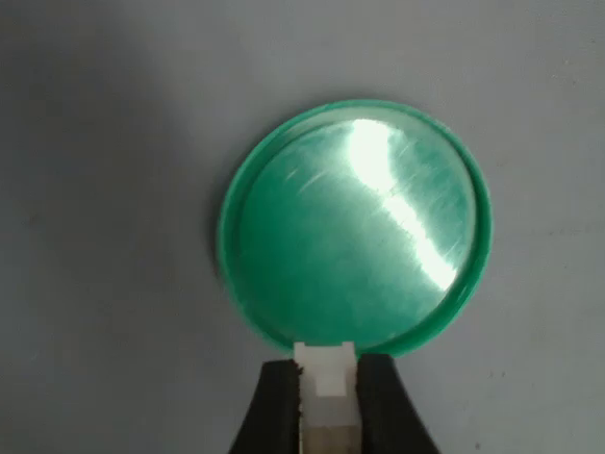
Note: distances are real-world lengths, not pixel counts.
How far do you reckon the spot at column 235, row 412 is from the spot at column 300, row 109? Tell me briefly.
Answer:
0.103 m or so.
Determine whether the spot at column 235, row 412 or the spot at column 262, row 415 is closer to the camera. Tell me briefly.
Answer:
The spot at column 262, row 415 is the nearer one.
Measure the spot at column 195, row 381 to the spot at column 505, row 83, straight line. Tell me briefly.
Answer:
I get 0.134 m.
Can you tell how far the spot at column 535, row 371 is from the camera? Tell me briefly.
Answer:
About 0.216 m.
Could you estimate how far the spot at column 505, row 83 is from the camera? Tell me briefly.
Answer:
The depth is 0.187 m.
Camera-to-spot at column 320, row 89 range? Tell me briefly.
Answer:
Approximately 0.184 m.
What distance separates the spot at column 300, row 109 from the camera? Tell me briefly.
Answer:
The depth is 0.187 m.
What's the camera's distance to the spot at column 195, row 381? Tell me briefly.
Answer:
The spot at column 195, row 381 sits about 0.207 m away.
